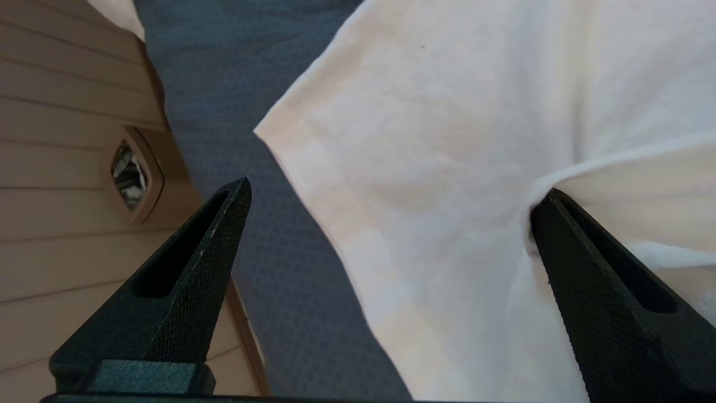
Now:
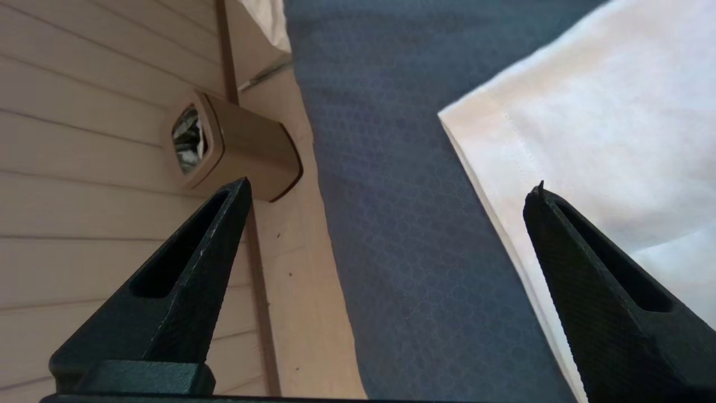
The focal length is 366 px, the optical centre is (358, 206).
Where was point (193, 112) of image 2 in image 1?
[127, 148]
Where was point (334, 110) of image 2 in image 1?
[189, 138]
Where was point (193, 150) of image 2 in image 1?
[137, 185]
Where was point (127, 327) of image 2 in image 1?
on the gripper
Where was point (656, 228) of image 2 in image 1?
[418, 198]
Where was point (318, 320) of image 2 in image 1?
hidden
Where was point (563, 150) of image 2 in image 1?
[347, 145]
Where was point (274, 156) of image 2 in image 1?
hidden
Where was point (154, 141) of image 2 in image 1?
[95, 184]
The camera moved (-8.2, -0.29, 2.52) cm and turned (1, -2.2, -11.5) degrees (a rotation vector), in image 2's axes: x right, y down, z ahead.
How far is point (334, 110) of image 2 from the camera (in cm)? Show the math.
In image 1: (189, 138)
Lens distortion: small
Corrected for the turn = (189, 138) rotated by (-1, 2.2, 11.5) degrees = (222, 115)
Disparity in x = 222 - 334 = -112 px
Pixels from centre = 222 - 358 = -136 px
Depth = (focal length * move right - pixels from centre * move ahead) / disparity = (366 * (-8.2) - (-136) * 2.52) / (-112) = (-3001.2 - (-342.72)) / (-112) = -2658.48 / (-112) = 23.7 cm
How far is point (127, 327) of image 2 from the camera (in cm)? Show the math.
In image 1: it moves with the camera, so can't triangulate
Depth ≈ 7.1 cm
